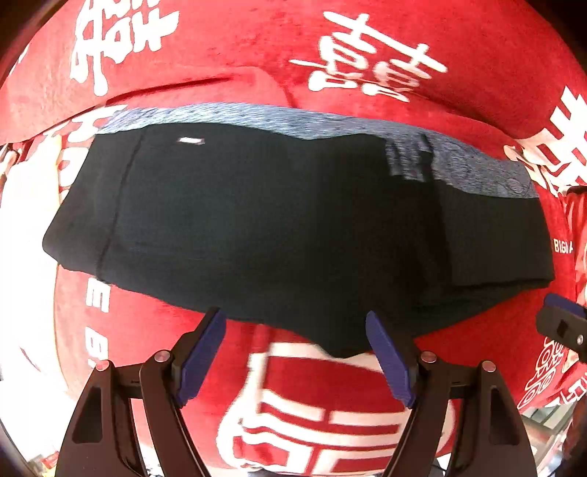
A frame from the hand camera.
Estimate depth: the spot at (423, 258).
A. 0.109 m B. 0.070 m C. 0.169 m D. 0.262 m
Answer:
C
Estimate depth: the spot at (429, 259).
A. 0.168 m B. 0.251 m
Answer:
A
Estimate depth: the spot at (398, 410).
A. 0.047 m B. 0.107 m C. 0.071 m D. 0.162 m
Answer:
D
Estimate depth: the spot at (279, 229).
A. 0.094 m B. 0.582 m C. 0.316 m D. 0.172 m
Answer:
D
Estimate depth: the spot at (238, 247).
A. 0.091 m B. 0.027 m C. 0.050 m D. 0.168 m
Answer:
D
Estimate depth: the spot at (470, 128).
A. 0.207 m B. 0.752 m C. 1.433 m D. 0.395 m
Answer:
A
